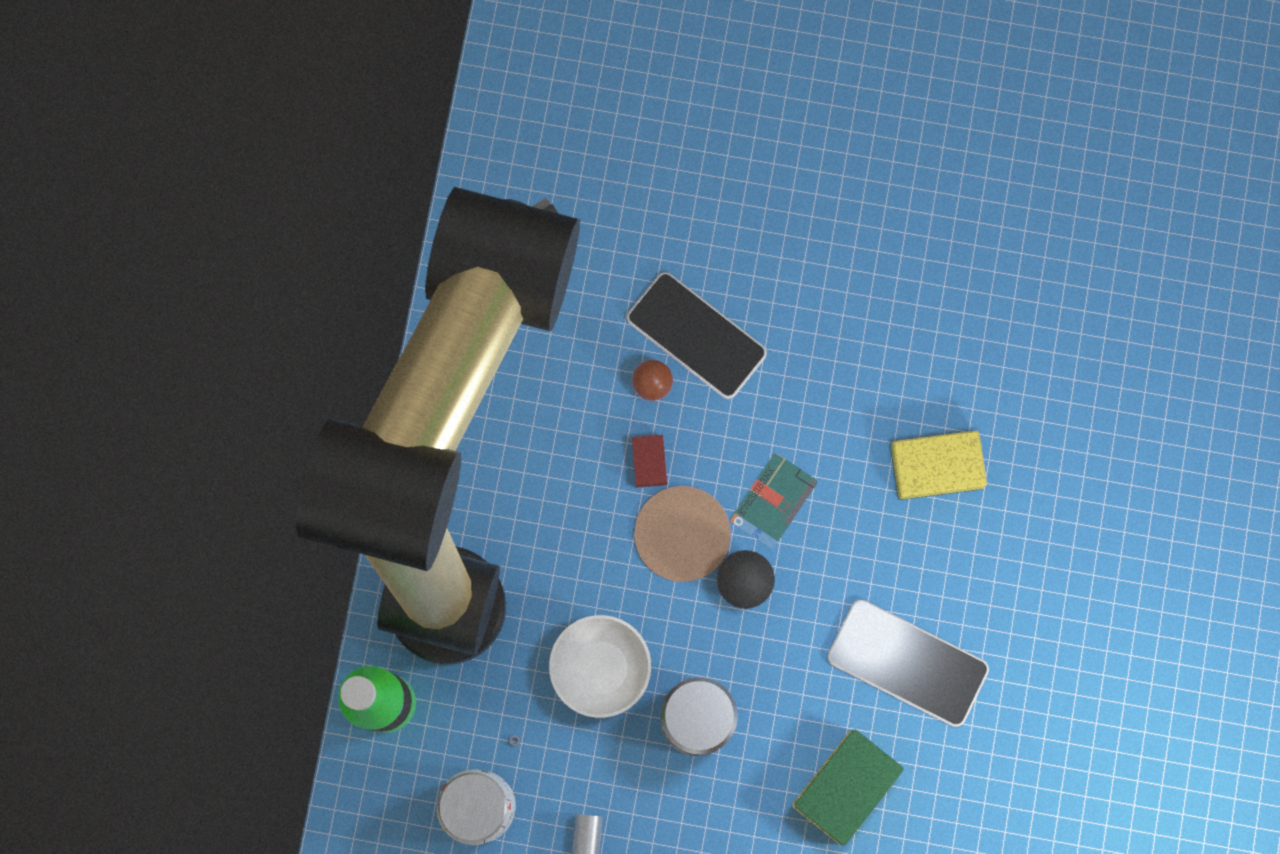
How far does the jar @ (476, 807) lie from the point of view of this shot? Measure in feet. Round it.

7

distance camera the phone @ (696, 335)
Measure in feet. Round it.

8

Distance from camera: which is greater, the point at (693, 707) or the point at (328, 349)?

point at (328, 349)

From where this photo was taken, how far away is the ball @ (745, 579)? Measure in feet. Round it.

7

How much distance separates the camera from the can @ (698, 716)? Measure in feet. Round it.

7

distance camera the point at (690, 490)
Measure in feet. Round it.

8

Measure how far the phone @ (696, 335) and the jar @ (476, 807) are from each other. Measure in feet. Round it.

2

